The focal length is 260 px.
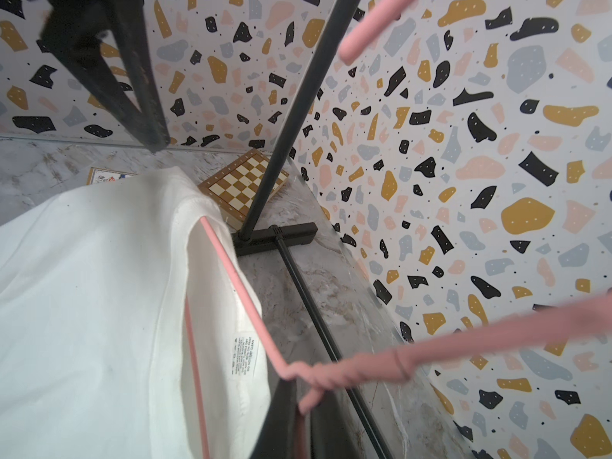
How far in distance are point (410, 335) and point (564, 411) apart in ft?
0.844

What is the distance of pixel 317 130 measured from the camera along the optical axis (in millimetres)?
754

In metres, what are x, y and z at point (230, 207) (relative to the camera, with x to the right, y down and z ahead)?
(-0.158, -0.043, 0.546)

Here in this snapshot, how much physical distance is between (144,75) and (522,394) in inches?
25.98

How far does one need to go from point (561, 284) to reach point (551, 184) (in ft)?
0.474

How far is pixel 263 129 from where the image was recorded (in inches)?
31.55

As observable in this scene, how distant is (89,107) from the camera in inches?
21.29

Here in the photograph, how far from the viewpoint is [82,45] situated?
0.137 m

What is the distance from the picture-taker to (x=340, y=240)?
0.726 metres

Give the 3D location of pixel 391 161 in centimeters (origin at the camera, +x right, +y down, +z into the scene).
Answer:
(19.5, -14.4, 59.5)

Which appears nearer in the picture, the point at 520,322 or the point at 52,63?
the point at 520,322

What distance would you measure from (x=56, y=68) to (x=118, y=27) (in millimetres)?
525

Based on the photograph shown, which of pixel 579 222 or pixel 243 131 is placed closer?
pixel 579 222

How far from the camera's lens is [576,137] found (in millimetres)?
378

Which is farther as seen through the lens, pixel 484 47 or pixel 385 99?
pixel 385 99

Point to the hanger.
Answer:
(234, 279)

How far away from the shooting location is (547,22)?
0.384 meters

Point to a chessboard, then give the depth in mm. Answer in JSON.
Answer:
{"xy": [244, 186], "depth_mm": 604}

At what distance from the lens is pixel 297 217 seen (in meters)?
0.675
